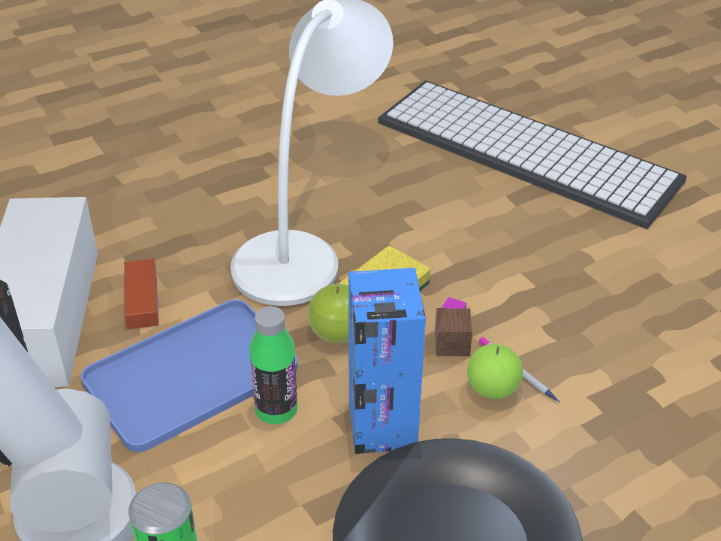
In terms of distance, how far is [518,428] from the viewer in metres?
1.13

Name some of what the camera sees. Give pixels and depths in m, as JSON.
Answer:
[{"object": "box", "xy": [49, 276], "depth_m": 1.170}, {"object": "block", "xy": [140, 294], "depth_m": 1.250}]

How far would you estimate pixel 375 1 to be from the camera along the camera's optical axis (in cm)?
186.6

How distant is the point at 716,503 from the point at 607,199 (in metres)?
0.49

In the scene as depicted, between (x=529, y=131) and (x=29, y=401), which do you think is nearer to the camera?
(x=29, y=401)

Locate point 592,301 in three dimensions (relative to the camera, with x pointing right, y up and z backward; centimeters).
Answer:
(28.4, -3.8, -127.9)

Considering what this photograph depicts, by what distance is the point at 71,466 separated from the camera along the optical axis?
2.988ft

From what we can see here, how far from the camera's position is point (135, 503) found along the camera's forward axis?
890mm

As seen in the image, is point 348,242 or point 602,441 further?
point 348,242

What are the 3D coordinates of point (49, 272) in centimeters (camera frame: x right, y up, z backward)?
(-35.0, -0.2, -117.5)

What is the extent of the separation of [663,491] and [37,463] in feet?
2.02

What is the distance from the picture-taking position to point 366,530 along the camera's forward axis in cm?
101.7

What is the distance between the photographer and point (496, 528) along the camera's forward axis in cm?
102.6

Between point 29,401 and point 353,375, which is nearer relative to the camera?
point 29,401

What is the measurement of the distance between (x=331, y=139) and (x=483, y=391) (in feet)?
1.80

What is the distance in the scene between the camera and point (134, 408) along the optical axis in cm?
114.2

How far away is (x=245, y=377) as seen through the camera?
117.7 cm

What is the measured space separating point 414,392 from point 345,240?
0.36 m
